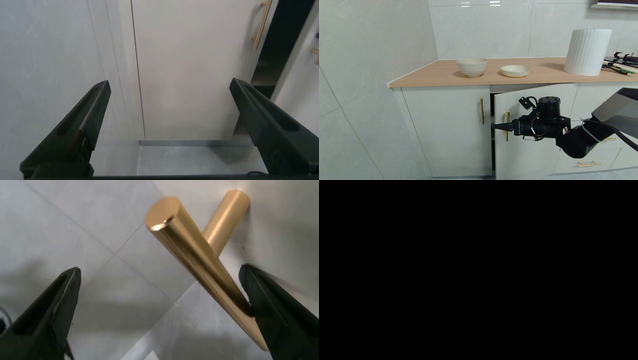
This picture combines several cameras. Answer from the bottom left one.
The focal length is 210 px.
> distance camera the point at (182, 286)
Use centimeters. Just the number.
86.6
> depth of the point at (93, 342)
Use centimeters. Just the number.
82.2
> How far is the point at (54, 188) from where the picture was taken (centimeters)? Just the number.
48.6
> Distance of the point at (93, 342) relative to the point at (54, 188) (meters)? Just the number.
0.595
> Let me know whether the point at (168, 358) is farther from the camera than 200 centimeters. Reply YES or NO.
NO
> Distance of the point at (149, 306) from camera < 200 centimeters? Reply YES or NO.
YES
